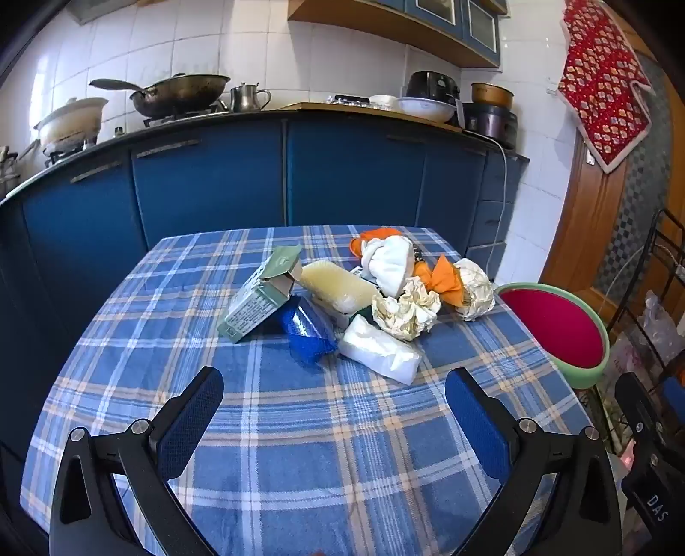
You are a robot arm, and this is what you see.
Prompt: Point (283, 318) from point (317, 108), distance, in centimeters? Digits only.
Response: 53.6

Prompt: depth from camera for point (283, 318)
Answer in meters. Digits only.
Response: 0.220

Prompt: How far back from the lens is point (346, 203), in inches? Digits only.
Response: 28.8

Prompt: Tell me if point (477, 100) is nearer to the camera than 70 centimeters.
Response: No.

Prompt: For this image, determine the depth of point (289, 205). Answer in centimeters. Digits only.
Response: 66.1

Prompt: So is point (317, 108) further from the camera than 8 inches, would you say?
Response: Yes.

